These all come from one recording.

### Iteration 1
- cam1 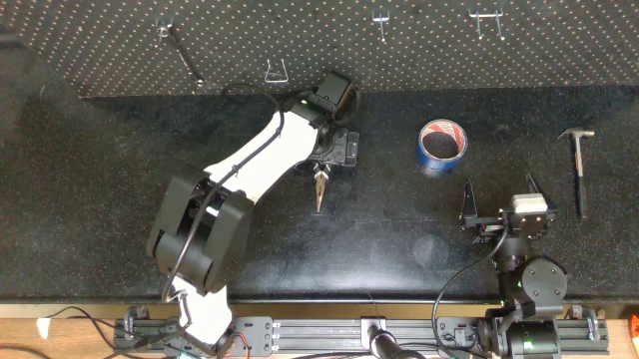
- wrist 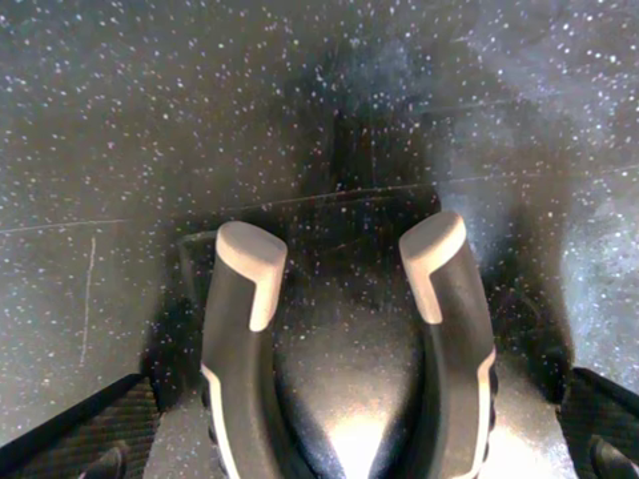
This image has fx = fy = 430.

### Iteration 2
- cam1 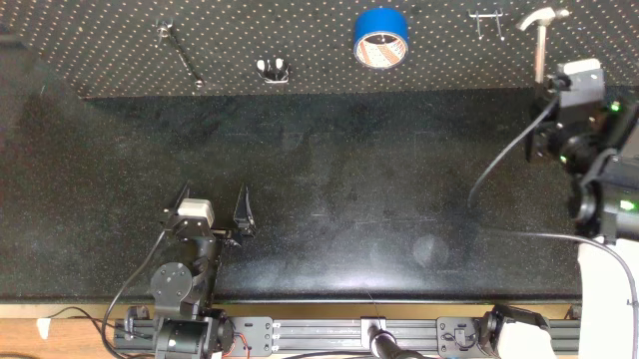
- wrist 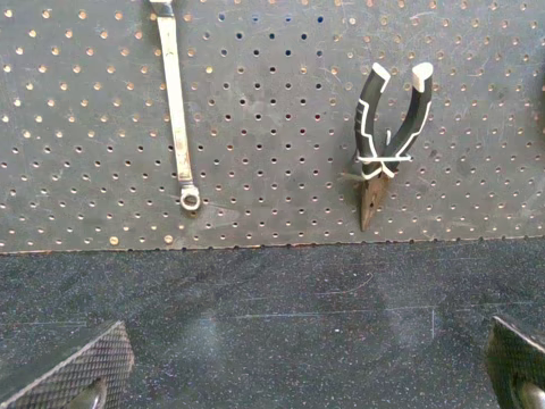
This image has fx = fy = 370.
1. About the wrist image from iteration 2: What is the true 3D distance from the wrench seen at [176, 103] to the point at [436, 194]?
10.2 inches or so.
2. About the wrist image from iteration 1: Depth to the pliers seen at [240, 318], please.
About 3.0 inches.
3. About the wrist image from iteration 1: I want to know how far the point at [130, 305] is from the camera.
Around 3.7 inches.
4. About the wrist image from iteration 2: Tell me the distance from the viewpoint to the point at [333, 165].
The depth is 13.5 inches.
